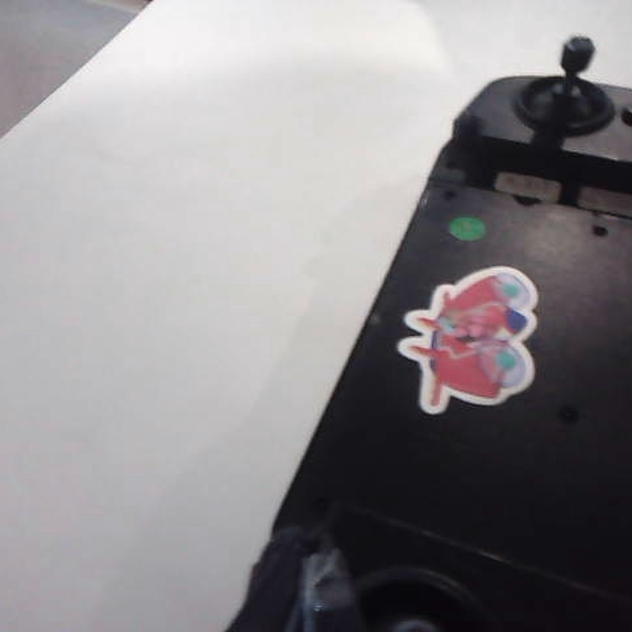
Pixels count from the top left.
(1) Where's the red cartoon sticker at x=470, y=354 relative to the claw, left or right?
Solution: It's right for the red cartoon sticker at x=470, y=354.
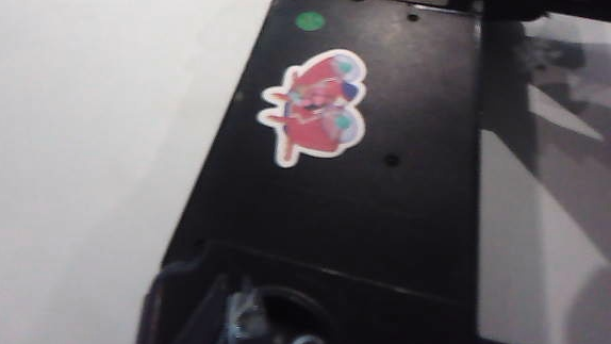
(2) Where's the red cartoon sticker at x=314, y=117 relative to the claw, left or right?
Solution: It's right for the red cartoon sticker at x=314, y=117.
